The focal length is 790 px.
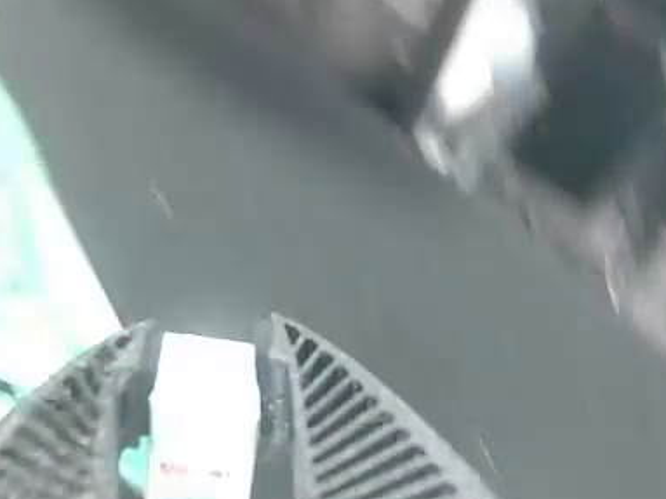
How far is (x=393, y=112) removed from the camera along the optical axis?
0.536 meters

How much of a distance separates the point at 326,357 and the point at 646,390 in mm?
389

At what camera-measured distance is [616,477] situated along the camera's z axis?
16.51 inches

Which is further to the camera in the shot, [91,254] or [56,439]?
[91,254]

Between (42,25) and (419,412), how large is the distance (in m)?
0.324

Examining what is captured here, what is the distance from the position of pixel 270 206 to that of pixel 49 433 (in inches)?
13.96

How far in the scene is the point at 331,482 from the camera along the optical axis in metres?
0.095

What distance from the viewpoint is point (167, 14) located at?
52.2cm

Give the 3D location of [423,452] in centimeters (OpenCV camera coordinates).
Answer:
(1.1, 2.5, 9.9)

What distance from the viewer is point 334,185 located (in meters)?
0.477

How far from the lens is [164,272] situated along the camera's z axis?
0.398 m

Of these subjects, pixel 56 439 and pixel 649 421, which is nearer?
pixel 56 439

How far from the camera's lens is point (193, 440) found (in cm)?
12.0

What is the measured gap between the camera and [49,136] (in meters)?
0.424

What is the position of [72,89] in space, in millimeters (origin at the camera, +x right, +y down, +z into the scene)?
(-154, -94, 452)

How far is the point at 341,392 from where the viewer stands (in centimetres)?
10.9

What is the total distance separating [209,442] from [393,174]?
1.283ft

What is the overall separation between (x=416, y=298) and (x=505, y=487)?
0.107m

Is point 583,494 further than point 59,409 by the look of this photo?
Yes

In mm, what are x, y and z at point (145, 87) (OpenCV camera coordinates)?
(-115, -99, 473)
